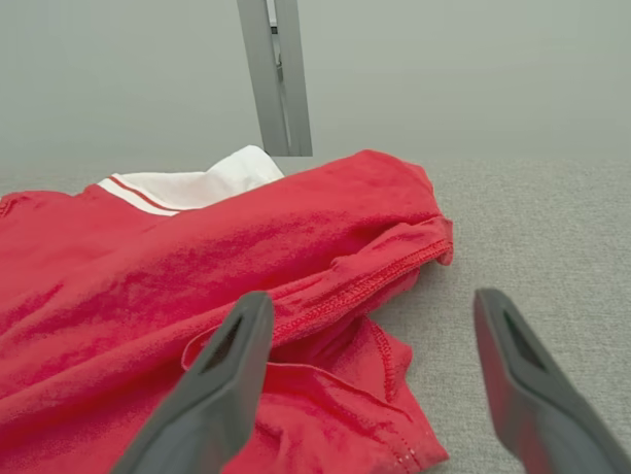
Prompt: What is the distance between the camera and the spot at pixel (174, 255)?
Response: 0.25 metres

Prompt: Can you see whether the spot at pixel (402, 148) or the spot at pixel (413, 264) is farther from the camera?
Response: The spot at pixel (402, 148)

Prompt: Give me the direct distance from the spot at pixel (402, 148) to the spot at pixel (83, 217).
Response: 0.50 metres

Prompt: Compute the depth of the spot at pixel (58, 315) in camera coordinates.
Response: 0.25 metres

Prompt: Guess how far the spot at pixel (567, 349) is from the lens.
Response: 0.23 metres

